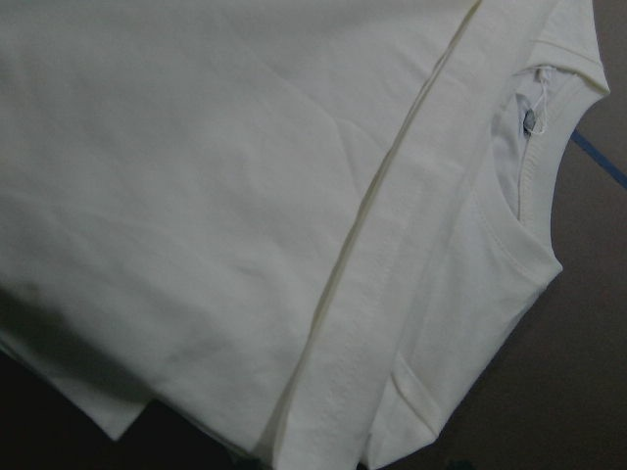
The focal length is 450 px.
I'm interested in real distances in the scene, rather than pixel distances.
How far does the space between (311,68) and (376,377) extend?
6.14 inches

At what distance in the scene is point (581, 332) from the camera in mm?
271

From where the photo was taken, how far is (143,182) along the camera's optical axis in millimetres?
183

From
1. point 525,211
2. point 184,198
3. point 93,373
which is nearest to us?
point 93,373

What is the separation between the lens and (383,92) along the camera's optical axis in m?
0.253

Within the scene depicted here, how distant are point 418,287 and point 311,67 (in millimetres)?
126

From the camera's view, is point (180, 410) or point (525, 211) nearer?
point (180, 410)

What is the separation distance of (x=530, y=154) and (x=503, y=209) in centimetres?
5.3

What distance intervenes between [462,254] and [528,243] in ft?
0.169

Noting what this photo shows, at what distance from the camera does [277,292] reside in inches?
7.64

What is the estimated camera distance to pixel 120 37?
19.6 cm

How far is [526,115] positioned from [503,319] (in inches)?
5.58

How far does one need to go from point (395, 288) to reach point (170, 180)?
0.115 meters

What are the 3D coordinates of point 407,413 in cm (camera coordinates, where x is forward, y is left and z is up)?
(20.7, -4.2, -8.2)

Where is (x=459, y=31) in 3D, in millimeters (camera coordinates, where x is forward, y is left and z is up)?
(294, -94, 131)

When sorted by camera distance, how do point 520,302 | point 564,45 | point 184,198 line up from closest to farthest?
1. point 184,198
2. point 520,302
3. point 564,45

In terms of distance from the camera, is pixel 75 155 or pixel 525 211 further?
pixel 525 211

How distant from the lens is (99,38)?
0.191 metres

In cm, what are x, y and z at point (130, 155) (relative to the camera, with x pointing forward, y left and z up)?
(18.3, 7.4, 3.2)

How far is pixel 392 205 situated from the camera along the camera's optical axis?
234 mm

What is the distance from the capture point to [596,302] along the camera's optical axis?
283 mm

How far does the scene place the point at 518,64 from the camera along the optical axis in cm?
30.8

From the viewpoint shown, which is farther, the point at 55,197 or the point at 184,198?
the point at 184,198
